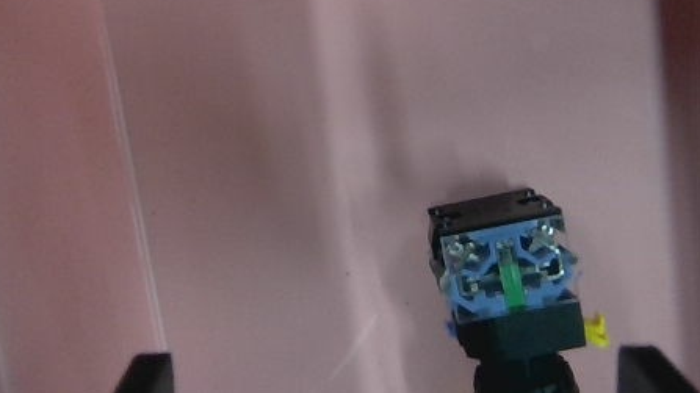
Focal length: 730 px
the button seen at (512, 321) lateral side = right
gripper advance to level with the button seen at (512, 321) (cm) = 3
